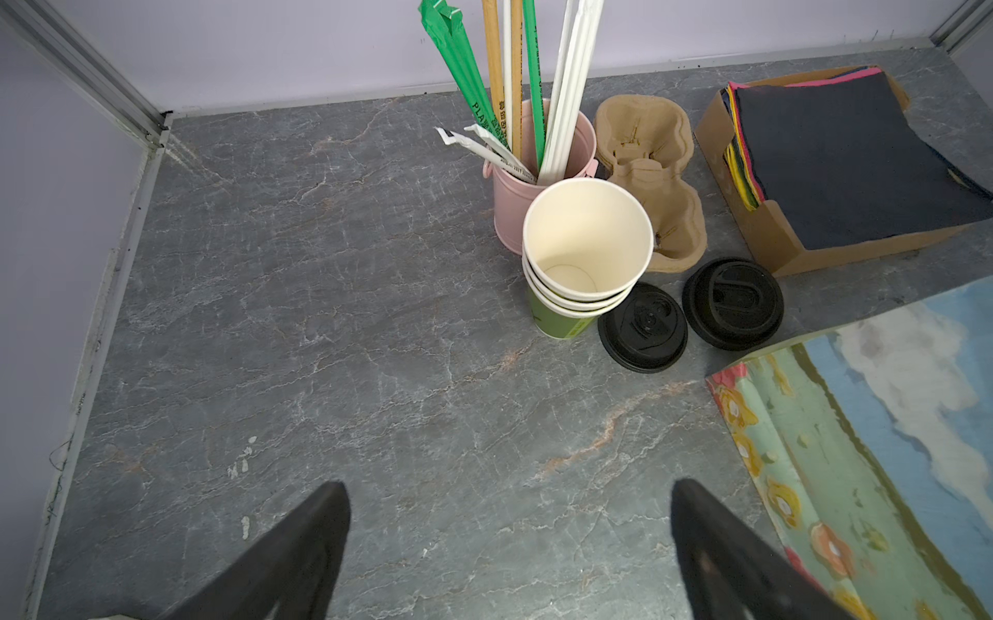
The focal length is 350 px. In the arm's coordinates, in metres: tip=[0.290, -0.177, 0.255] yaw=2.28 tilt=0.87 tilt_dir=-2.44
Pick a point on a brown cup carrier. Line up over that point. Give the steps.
Brown cup carrier: pixel (643, 125)
Where the gripper would land: (497, 478)
Gap right in the picture ≈ 0.177 m
Gap up in the picture ≈ 0.360 m
Picture right, in the arm's axes = (cos(yaw), sin(yaw)) = (cos(2.28), sin(2.28)) = (-0.651, 0.759)
Picture up, in the arm's axes = (-sin(yaw), cos(yaw)) = (-0.759, -0.651)
Move = gap right · picture right + gap up · picture up = 0.177 · (-0.651, 0.759) + 0.360 · (-0.759, -0.651) = (-0.388, -0.100) m
Goal = tip + move = (0.290, -0.177) + (-0.388, -0.100) = (-0.098, -0.277) m
Length of the move = √((-0.388)² + (-0.100)²) = 0.401 m
Lined up before moving (within 0.02 m)? 0.401 ≥ 0.02, so no
